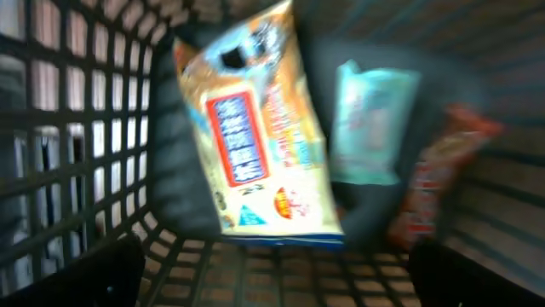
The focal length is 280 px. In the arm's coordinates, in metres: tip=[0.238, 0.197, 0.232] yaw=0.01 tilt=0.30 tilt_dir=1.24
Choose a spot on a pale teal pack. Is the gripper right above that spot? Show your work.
Pale teal pack: at (370, 128)
Going straight down, the gripper lands at: (255, 161)
Offset right in the picture ≈ 0.120 m
Offset up in the picture ≈ 0.028 m
Picture right, in the arm's axes = (cos(yaw), sin(yaw)) = (cos(0.01), sin(0.01)) = (1.000, 0.010)
Picture up, in the arm's axes = (-sin(yaw), cos(yaw)) = (-0.010, 1.000)
Move = offset right × picture right + offset up × picture up = 0.120 × (1.000, 0.010) + 0.028 × (-0.010, 1.000) = (0.120, 0.029) m
New position = tip + move = (0.238, 0.197) + (0.120, 0.029) = (0.358, 0.226) m
Distance to move = √(0.120² + 0.029²) = 0.123 m
Lined up (within 0.02 m)? 0.123 ≥ 0.02, so no
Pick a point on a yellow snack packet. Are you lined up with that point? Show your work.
Yellow snack packet: at (255, 136)
Going straight down, the gripper lands at: (255, 161)
Offset right in the picture ≈ 0.000 m
Offset up in the picture ≈ 0.023 m
Picture right, in the arm's axes = (cos(yaw), sin(yaw)) = (cos(0.01), sin(0.01)) = (1.000, 0.010)
Picture up, in the arm's axes = (-sin(yaw), cos(yaw)) = (-0.010, 1.000)
Move = offset right × picture right + offset up × picture up = 0.000 × (1.000, 0.010) + 0.023 × (-0.010, 1.000) = (0.000, 0.023) m
New position = tip + move = (0.238, 0.197) + (0.000, 0.023) = (0.238, 0.220) m
Distance to move = √(0.000² + 0.023²) = 0.023 m
Lined up (within 0.02 m)? 0.023 ≥ 0.02, so no
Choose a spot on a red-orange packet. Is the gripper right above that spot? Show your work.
Red-orange packet: at (438, 184)
Going straight down, the gripper lands at: (255, 161)
Offset right in the picture ≈ 0.211 m
Offset up in the picture ≈ -0.036 m
Picture right, in the arm's axes = (cos(yaw), sin(yaw)) = (cos(0.01), sin(0.01)) = (1.000, 0.010)
Picture up, in the arm's axes = (-sin(yaw), cos(yaw)) = (-0.010, 1.000)
Move = offset right × picture right + offset up × picture up = 0.211 × (1.000, 0.010) + (-0.036) × (-0.010, 1.000) = (0.211, -0.034) m
New position = tip + move = (0.238, 0.197) + (0.211, -0.034) = (0.449, 0.163) m
Distance to move = √(0.211² + (-0.034)²) = 0.214 m
Lined up (within 0.02 m)? 0.214 ≥ 0.02, so no
